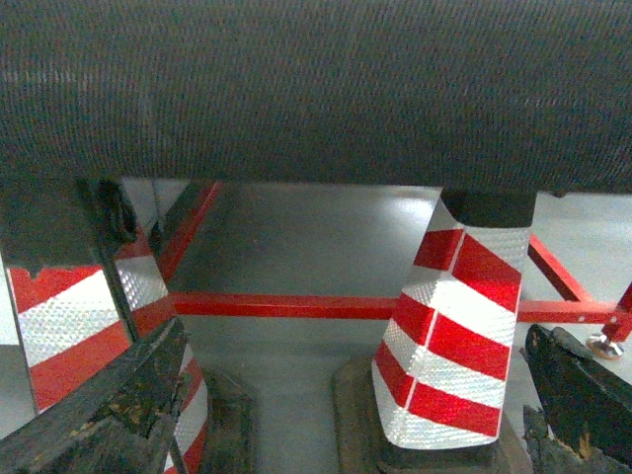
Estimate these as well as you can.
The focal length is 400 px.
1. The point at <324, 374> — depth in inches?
36.4 inches
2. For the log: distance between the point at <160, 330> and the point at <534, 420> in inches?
3.6 inches
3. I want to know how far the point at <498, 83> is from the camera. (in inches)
4.3 inches
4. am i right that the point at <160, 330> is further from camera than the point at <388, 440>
No
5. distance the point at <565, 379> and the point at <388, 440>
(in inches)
26.9 inches
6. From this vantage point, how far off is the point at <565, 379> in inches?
3.4 inches
